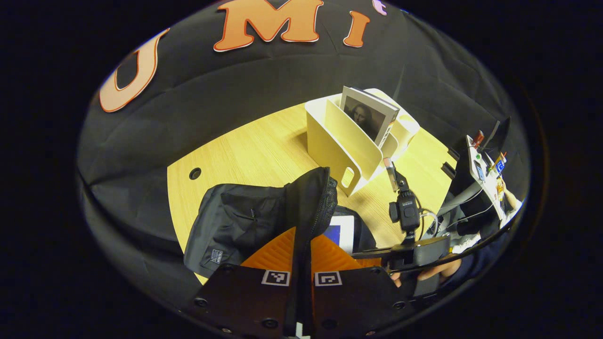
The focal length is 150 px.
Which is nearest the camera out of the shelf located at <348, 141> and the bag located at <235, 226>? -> the bag
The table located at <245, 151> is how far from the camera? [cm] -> 51.2 centimeters
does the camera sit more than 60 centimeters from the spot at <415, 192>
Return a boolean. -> false
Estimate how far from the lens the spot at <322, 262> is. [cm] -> 8.3 centimeters
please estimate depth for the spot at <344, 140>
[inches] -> 16.6 inches
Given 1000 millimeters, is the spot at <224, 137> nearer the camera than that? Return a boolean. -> true
